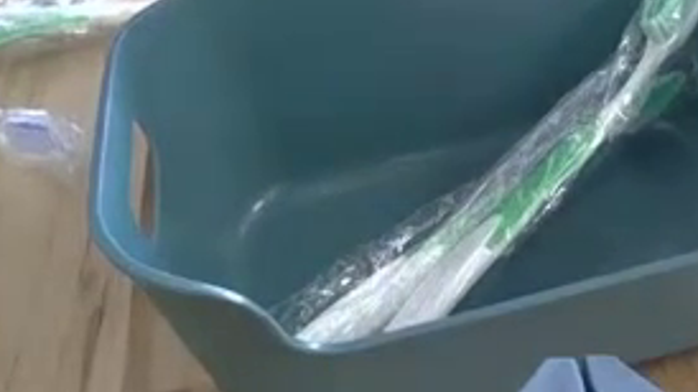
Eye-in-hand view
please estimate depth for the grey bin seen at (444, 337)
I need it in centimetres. 19.0 centimetres
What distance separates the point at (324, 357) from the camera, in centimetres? 18.9 centimetres
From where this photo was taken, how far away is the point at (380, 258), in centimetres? 24.6 centimetres
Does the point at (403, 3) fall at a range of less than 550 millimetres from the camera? yes
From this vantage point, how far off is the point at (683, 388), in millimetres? 211 millimetres
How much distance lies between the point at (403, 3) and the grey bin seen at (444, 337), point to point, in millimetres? 138 millimetres
